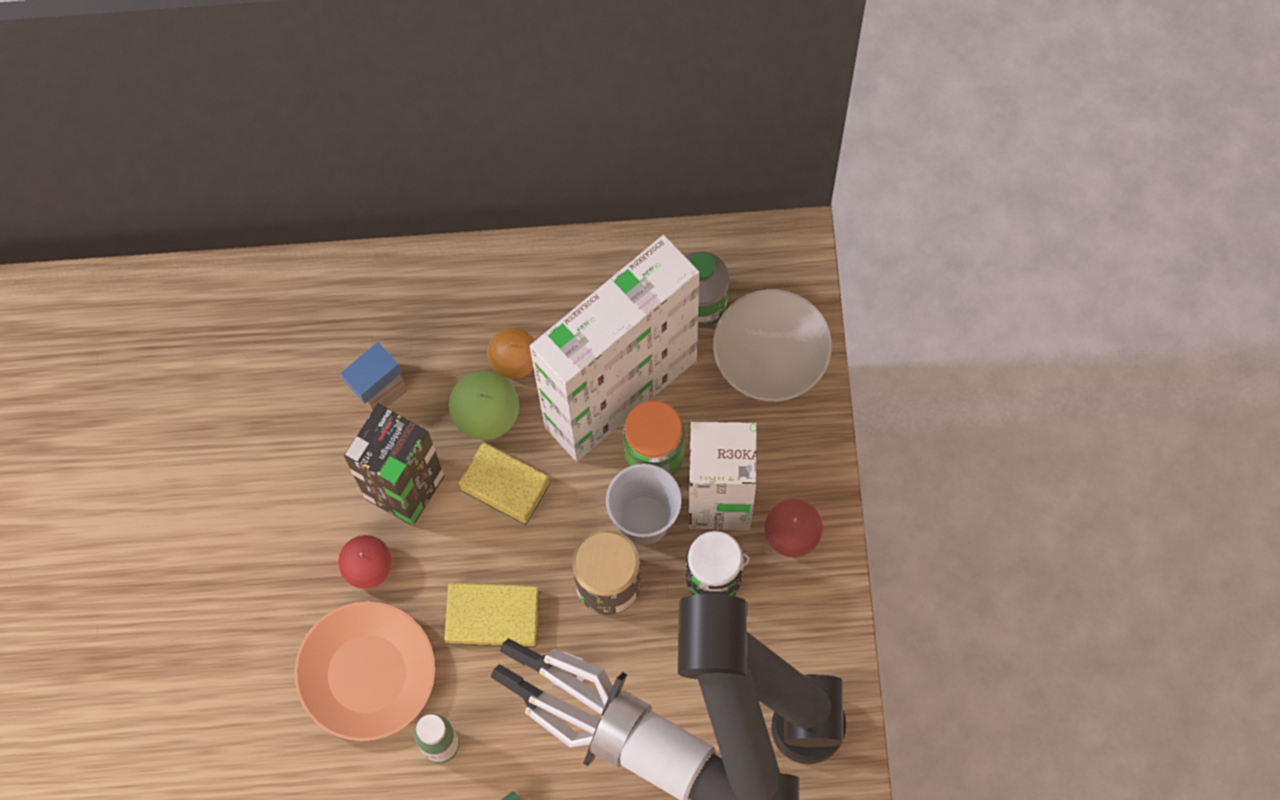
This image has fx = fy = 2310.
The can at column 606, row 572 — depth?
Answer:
2.53 meters
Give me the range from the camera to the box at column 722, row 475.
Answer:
2.47 meters
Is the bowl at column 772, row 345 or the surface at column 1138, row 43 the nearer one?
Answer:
the bowl at column 772, row 345
